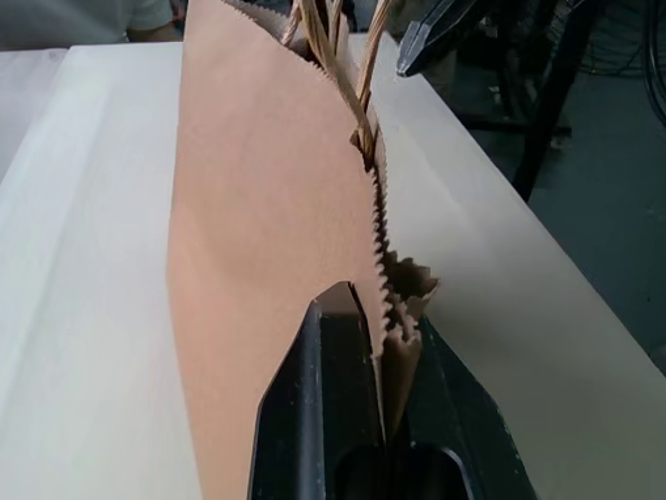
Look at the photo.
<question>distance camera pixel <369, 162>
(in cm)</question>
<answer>I'd say 9.0 cm.</answer>
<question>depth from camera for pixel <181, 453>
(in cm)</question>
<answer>That's 21.5 cm.</answer>
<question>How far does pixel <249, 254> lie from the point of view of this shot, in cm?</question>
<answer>Somewhere near 14.6 cm.</answer>
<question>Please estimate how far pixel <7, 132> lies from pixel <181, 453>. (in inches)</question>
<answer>Roughly 13.9 in.</answer>
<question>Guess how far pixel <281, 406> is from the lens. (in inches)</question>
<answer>Pixel <281, 406> sits about 2.5 in away.</answer>
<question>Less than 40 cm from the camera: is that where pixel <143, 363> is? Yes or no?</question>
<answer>Yes.</answer>
